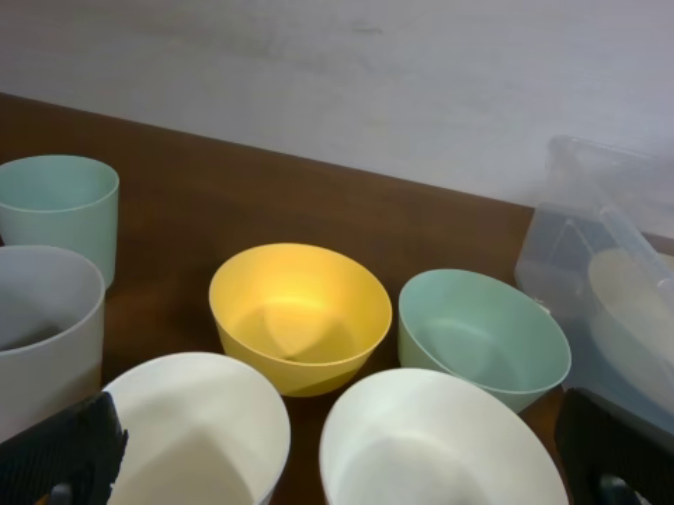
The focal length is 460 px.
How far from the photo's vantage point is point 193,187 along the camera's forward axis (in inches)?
19.41

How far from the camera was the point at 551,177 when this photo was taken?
0.39 m

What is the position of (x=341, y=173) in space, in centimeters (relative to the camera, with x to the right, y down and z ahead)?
(0.6, -10.3, 59.2)

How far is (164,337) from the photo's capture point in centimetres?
31.3

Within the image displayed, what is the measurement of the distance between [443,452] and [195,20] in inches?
20.69

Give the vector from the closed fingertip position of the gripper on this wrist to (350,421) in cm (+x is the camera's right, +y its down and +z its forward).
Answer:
(0.7, 5.7, 14.9)

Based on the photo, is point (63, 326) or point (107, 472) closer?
point (107, 472)

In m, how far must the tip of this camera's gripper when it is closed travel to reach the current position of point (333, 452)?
0.15

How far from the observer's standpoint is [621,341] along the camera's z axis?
0.880 feet

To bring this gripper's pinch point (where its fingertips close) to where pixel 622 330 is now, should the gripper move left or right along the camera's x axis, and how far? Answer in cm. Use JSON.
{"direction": "right", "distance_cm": 16.9}

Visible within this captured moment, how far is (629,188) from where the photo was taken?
0.39 metres

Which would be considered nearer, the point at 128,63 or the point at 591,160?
the point at 591,160

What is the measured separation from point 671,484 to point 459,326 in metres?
0.32

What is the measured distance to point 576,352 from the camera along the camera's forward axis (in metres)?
0.32

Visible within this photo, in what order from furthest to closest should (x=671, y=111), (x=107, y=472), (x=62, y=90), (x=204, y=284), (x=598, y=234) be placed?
(x=62, y=90) > (x=671, y=111) > (x=204, y=284) > (x=598, y=234) > (x=107, y=472)

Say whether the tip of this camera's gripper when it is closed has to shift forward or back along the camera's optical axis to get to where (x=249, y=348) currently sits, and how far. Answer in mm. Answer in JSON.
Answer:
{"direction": "forward", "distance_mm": 162}

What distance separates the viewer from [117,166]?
501mm

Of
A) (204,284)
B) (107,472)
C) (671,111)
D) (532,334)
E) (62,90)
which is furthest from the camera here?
(62,90)

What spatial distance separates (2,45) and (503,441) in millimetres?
706

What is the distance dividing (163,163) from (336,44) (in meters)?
0.24

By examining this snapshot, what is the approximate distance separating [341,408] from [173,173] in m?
0.37

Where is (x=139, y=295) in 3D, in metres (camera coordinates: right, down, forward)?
(-0.148, 0.032, 0.343)

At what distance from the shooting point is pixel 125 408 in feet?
0.61

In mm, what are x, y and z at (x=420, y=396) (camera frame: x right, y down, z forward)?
(49, 84, 264)

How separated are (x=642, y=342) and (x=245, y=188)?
0.40 metres

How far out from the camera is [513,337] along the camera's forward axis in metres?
0.36

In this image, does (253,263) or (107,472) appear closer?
(107,472)
